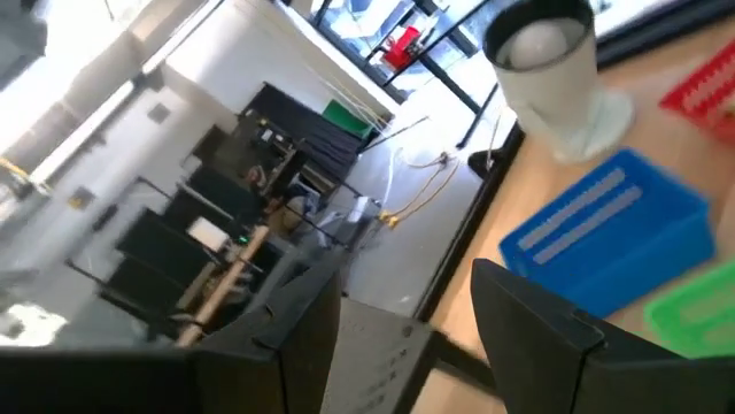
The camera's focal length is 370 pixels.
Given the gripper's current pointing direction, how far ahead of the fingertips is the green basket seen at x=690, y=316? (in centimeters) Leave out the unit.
10.2

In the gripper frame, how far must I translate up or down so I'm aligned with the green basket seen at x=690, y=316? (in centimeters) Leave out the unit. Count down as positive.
8.8

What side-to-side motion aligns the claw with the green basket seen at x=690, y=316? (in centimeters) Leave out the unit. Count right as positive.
19.4

